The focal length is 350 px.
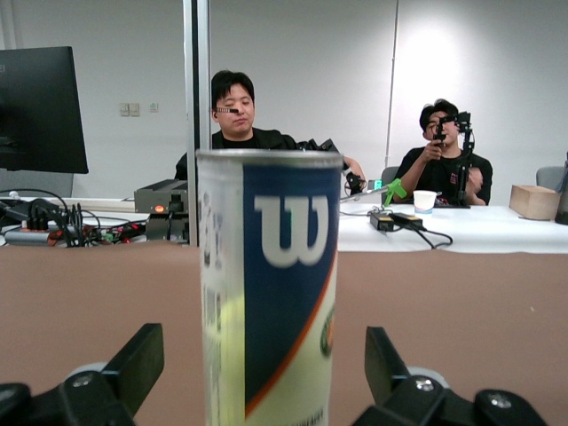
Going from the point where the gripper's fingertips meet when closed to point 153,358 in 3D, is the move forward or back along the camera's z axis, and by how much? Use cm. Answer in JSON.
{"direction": "back", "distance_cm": 2.5}

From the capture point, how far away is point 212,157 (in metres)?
0.153

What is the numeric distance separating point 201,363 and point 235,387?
191mm

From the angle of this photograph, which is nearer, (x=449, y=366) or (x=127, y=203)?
(x=449, y=366)

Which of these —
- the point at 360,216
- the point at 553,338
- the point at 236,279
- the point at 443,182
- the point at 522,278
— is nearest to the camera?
the point at 236,279

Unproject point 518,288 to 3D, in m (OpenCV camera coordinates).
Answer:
(0.371, 0.116, 0.545)

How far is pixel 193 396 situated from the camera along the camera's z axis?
11.57 inches

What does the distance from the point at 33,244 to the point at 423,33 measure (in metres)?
3.654

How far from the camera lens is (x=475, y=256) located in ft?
2.316

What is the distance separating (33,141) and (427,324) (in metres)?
1.044

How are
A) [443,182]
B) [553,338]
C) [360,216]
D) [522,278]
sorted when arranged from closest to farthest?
[553,338], [522,278], [360,216], [443,182]

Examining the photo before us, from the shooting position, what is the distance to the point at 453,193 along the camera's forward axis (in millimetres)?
1433

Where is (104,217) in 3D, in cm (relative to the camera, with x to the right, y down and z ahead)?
(-53.8, 0.3, 100.9)

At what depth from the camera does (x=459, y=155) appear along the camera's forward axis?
1.397 meters

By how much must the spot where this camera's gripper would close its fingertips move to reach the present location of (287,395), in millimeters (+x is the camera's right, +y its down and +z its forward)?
(11, 25, 3)

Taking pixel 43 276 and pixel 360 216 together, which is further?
pixel 360 216

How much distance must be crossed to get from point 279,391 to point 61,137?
985mm

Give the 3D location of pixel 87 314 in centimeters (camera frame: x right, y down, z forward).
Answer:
(-25.1, 12.3, 42.9)

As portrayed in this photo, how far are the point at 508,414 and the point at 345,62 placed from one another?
3.650 m

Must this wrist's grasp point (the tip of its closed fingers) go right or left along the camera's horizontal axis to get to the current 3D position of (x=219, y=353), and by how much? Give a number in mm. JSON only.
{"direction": "left", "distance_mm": 23}

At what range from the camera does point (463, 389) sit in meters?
0.311

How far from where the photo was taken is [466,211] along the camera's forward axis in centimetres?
124.8

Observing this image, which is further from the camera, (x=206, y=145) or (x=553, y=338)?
(x=206, y=145)

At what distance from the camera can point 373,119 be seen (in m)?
3.480

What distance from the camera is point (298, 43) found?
10.855ft

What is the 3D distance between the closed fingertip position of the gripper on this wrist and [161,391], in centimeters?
18.9

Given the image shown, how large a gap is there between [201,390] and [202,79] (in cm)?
48.3
